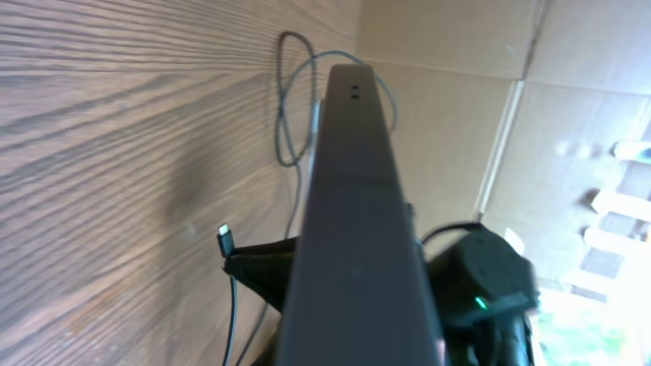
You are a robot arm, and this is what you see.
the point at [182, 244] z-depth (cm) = 29
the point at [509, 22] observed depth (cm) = 82
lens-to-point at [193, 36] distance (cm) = 25
